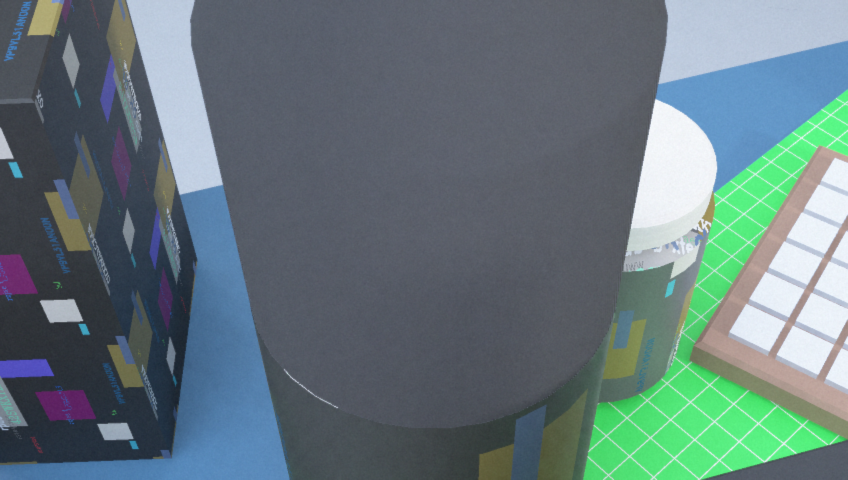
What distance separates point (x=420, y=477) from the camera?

around 25.1 cm

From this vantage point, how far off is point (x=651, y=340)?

around 38.6 cm

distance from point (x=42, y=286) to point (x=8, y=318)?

around 2.1 cm

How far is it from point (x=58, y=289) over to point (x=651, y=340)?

around 19.9 cm

